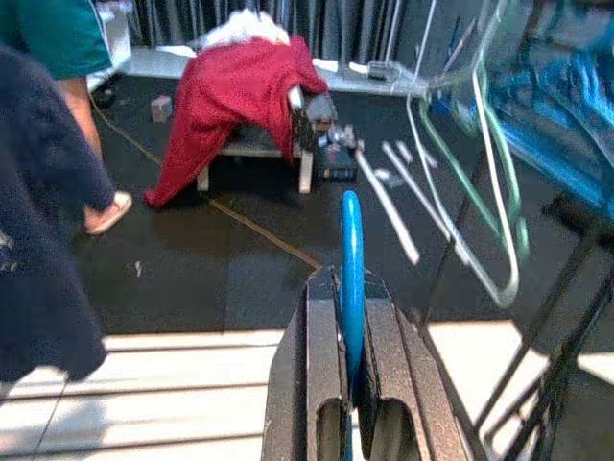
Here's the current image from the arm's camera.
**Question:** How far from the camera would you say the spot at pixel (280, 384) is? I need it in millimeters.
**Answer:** 71

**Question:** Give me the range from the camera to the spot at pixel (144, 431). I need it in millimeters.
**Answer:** 807

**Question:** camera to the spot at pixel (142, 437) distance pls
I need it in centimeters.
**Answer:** 79.9

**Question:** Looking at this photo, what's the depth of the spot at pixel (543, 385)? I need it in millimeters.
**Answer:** 587

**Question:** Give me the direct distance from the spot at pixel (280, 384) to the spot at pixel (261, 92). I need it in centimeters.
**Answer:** 135.0

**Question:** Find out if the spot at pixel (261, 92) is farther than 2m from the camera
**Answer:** no

